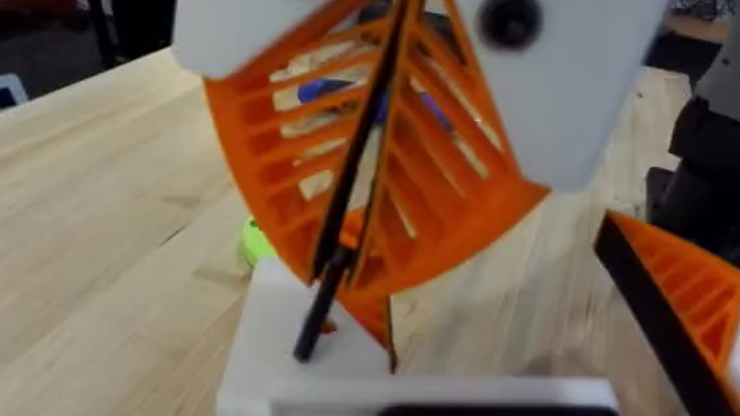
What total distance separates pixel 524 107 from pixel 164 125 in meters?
0.53

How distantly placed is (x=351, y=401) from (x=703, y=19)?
5.326ft

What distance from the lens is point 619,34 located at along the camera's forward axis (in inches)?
3.69

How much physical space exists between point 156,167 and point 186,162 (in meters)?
0.03

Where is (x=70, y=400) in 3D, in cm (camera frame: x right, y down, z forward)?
(-17.7, 11.4, 29.4)

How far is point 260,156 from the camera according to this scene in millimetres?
134

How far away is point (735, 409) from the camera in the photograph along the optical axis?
0.406 feet

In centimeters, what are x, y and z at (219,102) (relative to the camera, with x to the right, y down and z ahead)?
(-3.9, -2.7, 12.7)

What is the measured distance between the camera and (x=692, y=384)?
0.14 meters

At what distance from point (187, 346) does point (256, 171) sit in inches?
9.35

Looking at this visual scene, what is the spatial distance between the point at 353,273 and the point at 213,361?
0.717ft

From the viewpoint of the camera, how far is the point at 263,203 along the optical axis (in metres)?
0.14

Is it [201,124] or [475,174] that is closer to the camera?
[475,174]

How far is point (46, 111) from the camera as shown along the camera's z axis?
1.861ft

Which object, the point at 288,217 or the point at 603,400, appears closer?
the point at 603,400

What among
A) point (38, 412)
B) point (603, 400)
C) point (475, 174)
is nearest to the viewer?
point (603, 400)

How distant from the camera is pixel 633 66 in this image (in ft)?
0.32

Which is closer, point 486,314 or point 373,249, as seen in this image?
point 373,249

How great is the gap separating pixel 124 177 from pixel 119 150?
0.180 ft

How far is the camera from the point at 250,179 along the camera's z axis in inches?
5.37

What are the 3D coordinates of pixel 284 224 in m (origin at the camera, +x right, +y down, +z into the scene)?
(-0.024, 0.005, 0.141)

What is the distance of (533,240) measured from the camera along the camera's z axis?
1.454 feet

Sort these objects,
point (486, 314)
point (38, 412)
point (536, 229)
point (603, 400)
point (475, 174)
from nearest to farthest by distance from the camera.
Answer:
point (603, 400) < point (475, 174) < point (38, 412) < point (486, 314) < point (536, 229)
